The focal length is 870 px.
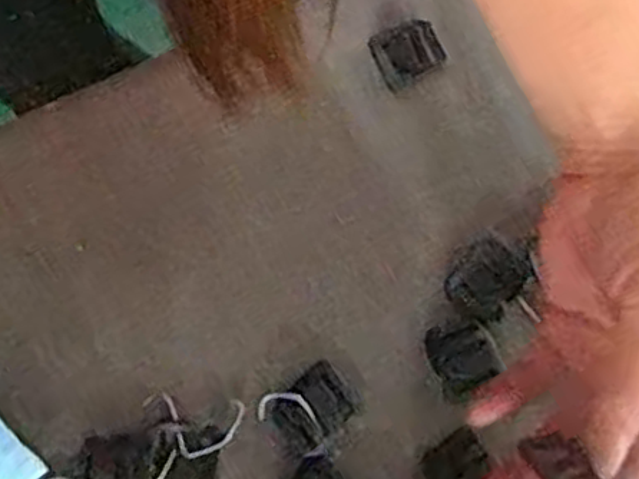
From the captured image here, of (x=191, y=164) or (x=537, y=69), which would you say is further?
(x=191, y=164)

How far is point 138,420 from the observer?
1.338ft

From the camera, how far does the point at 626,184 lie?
296 mm

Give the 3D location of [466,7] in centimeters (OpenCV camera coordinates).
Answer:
(7.8, -12.3, 44.7)

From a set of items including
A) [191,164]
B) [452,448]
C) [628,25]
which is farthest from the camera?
[191,164]

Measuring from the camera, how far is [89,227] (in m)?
0.434

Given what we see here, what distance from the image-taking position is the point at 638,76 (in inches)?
11.53

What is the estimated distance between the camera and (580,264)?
32.2 cm

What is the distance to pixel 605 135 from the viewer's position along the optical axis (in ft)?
0.982

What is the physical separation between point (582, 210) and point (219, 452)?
19.4 centimetres

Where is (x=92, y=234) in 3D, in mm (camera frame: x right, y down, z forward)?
(-109, -4, 433)

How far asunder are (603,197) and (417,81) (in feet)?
0.519

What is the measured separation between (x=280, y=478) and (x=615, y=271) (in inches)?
7.20

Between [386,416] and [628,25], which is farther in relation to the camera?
[386,416]

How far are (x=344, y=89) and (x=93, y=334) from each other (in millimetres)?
168

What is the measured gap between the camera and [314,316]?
0.417 metres

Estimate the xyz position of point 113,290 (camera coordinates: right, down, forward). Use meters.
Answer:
(-0.096, 0.023, 0.426)

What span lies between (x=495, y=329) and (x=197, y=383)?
138 millimetres

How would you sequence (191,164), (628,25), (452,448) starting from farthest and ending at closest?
(191,164) > (452,448) > (628,25)

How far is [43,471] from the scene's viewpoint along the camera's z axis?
399mm

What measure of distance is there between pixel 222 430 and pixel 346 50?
0.637 feet

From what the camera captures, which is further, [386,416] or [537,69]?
[386,416]

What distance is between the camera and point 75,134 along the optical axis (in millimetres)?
443
